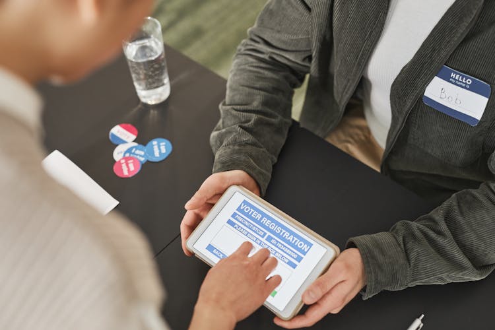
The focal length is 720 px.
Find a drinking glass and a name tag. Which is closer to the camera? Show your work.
Drinking glass: at (148, 63), depth ≈ 118.0 cm
Name tag: at (458, 95), depth ≈ 105.2 cm
Compare the depths: 105.2 < 118.0
Closer to the camera: name tag
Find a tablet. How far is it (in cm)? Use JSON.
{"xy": [269, 235], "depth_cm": 98.4}
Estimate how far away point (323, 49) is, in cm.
118.1
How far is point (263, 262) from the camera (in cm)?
92.1
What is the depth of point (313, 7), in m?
1.122
